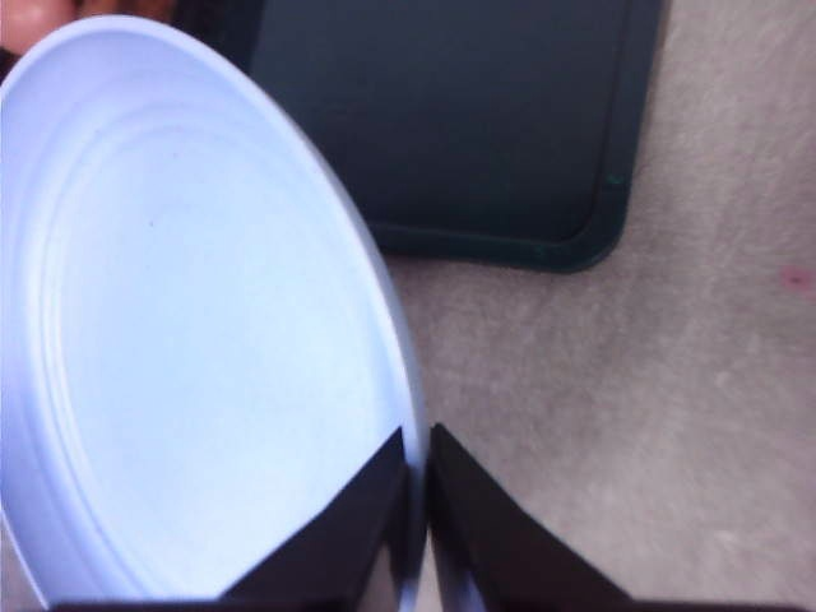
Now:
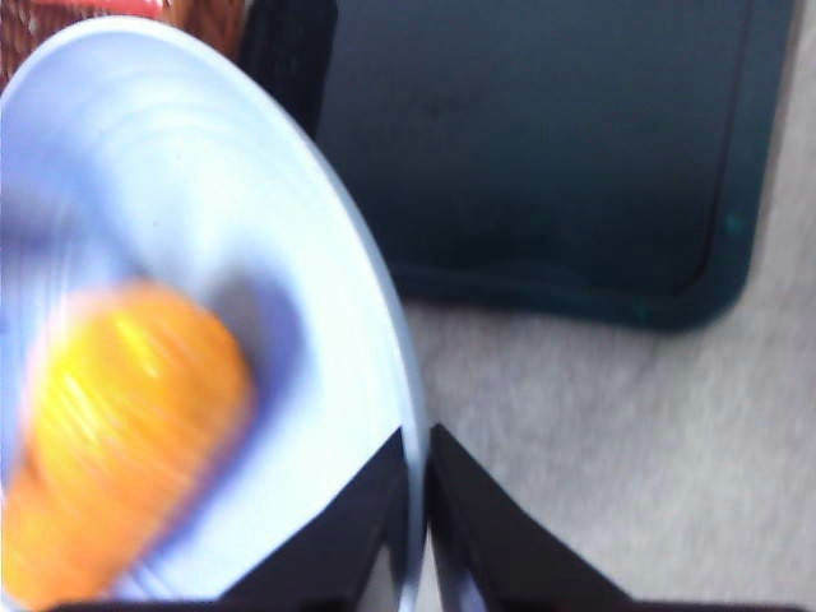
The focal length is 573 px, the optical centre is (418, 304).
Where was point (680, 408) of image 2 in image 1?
[570, 333]
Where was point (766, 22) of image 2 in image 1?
[643, 18]
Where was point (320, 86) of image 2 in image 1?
[251, 50]
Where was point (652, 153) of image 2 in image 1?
[551, 122]
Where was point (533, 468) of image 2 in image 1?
[448, 392]
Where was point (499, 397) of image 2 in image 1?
[419, 333]
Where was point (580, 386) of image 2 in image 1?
[490, 320]
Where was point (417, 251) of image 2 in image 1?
hidden
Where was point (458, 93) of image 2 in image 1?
[385, 64]
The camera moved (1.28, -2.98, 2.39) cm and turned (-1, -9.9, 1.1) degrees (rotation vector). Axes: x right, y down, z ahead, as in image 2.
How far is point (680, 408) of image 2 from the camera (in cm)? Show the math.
Same point in image 1: (570, 333)
Lens distortion: small
Corrected for the turn = (570, 333) rotated by (1, 9.9, -1.1) degrees = (683, 320)
Parallax in y = 320 - 408 = -88 px
Pixels from centre = 320 - 304 = 16 px
Depth = (focal length × move down - pixels from centre × move ahead) / parallax = (573 × (-2.98) - 16 × 2.39) / (-88) = (-1707.54 - 38.24) / (-88) = -1745.78 / (-88) = 19.8 cm
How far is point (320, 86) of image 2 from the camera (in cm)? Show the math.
Same point in image 1: (251, 50)
Lens distortion: small
Corrected for the turn = (251, 50) rotated by (1, 9.9, -1.1) degrees = (349, 49)
Parallax in y = 49 - 86 = -37 px
Pixels from centre = 49 - 304 = -255 px
Depth = (focal length × move down - pixels from centre × move ahead) / parallax = (573 × (-2.98) - (-255) × 2.39) / (-37) = (-1707.54 - (-609.45)) / (-37) = -1098.09 / (-37) = 29.7 cm
